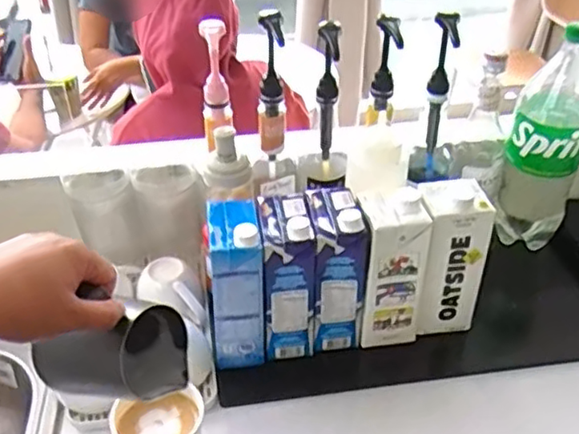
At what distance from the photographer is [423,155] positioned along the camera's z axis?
900 mm

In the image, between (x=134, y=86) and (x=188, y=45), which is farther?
(x=134, y=86)

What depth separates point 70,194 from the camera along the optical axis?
0.832 m

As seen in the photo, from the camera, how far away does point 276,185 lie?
87.0cm

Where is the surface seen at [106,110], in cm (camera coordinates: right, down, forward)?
(-47.9, -27.8, 167.6)

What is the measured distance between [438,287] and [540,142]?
24.8cm

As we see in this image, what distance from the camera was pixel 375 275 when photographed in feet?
2.516

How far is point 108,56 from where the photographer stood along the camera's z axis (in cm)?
183.8

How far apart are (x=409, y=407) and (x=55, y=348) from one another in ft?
1.430

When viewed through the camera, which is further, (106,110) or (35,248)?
(106,110)

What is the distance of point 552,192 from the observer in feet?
3.108

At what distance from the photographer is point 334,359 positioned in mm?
835

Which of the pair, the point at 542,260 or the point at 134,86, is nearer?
the point at 542,260

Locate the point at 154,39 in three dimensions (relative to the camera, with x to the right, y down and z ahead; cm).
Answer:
(-25.7, -33.9, 121.8)

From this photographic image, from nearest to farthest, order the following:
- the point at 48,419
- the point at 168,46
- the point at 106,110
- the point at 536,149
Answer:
the point at 48,419, the point at 536,149, the point at 168,46, the point at 106,110

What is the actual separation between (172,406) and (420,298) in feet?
1.100

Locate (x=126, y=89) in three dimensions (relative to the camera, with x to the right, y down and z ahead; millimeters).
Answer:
(-429, -337, 1684)

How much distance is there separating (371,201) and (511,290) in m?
0.391

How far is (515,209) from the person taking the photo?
976mm

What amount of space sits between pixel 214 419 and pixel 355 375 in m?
0.194

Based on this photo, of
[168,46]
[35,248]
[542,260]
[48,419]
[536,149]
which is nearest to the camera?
[35,248]

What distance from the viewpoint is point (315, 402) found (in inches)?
30.86

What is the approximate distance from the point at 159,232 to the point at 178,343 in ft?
1.242
